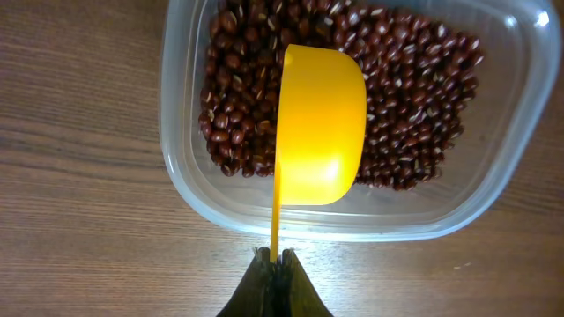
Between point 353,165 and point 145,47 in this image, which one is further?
point 145,47

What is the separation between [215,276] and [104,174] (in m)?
0.107

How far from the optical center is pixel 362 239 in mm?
231

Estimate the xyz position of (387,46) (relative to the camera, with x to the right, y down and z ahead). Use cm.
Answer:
(5.2, -5.4, 13.8)

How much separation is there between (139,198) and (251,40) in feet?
0.408

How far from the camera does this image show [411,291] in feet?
0.869

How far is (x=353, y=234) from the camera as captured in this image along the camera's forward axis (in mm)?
225

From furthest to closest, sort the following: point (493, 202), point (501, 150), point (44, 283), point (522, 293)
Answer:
point (522, 293) > point (493, 202) > point (501, 150) > point (44, 283)

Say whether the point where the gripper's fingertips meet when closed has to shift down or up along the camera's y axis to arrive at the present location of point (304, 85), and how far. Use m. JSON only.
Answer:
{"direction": "up", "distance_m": 0.060}

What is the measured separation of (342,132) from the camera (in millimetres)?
100

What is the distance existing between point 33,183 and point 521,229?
1.269ft

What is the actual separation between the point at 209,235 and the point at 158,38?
130mm

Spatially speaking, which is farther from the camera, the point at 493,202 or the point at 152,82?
the point at 493,202

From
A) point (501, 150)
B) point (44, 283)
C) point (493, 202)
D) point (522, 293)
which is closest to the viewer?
point (44, 283)

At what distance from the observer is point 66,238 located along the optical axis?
0.182 m

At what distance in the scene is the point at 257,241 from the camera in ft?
0.692

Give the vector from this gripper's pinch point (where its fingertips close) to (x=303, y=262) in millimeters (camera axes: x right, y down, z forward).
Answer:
(19, 49, 132)

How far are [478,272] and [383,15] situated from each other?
270mm

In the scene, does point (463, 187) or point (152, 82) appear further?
point (463, 187)

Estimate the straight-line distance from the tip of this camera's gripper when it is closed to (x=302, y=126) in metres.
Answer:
0.047

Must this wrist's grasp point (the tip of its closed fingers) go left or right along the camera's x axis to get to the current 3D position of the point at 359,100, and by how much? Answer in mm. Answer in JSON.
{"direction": "right", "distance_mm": 29}

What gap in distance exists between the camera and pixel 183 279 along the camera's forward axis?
0.691ft

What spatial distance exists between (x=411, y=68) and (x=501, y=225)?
0.208 metres

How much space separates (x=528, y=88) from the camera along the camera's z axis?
21.0cm

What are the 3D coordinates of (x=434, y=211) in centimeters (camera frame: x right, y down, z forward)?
(12.7, 4.4, 23.3)

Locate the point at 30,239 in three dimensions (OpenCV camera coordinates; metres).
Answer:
(-0.156, 0.052, 0.178)

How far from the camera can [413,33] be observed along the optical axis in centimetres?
13.6
